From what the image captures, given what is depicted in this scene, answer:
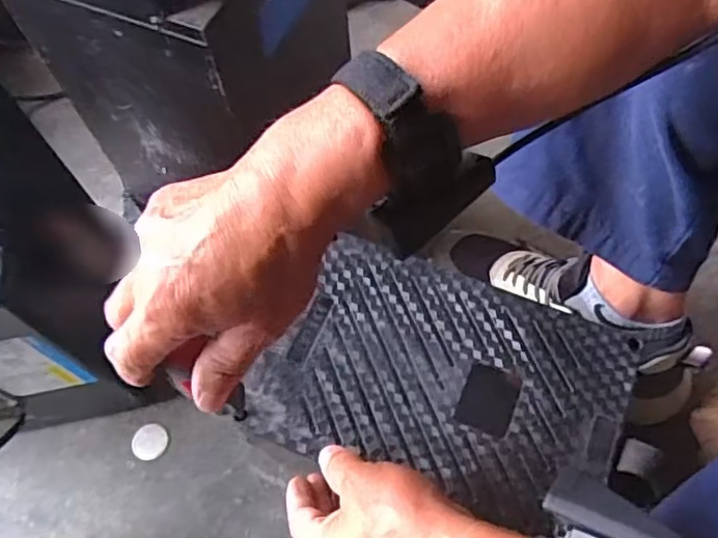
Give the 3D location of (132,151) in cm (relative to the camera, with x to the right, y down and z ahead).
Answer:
(-21.9, -11.3, 61.9)

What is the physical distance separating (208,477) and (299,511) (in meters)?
0.212

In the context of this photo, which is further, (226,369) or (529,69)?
(226,369)

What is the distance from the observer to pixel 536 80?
0.286 meters

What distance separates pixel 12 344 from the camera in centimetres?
45.3

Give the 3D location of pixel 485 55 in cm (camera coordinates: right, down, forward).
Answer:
(5.6, -9.4, 28.1)

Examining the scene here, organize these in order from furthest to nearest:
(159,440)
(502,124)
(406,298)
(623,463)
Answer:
(159,440) → (406,298) → (623,463) → (502,124)

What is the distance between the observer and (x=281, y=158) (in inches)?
11.48

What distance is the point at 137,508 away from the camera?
590 mm

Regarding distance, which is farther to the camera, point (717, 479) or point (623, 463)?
point (623, 463)

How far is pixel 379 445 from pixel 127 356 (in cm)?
20.8

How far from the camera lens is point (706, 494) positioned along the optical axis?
390 mm

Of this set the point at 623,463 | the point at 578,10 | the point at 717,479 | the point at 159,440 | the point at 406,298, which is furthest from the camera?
the point at 159,440

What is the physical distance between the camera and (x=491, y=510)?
431 mm

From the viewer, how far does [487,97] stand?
0.288m

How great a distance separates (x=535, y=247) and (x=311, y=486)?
34.1 centimetres

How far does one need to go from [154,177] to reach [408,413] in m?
0.369

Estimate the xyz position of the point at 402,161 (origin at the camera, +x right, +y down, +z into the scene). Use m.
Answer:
(0.020, -0.050, 0.295)

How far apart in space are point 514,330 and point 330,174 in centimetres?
25.6

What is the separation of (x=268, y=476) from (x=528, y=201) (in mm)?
342

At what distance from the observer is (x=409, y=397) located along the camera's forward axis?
0.467 metres

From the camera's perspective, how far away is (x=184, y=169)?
0.592 m

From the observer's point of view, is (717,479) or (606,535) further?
(717,479)
